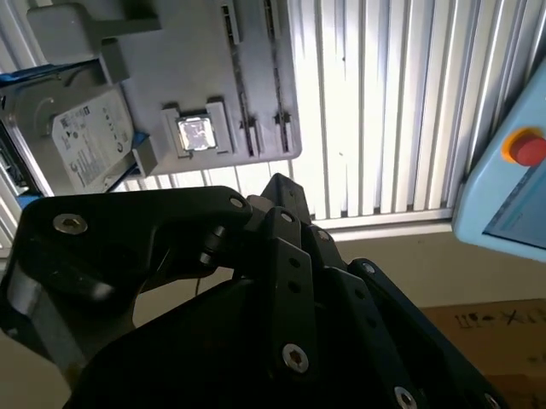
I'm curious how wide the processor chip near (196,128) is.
Roughly 3.5 cm
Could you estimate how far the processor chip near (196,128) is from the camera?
Roughly 34.3 cm
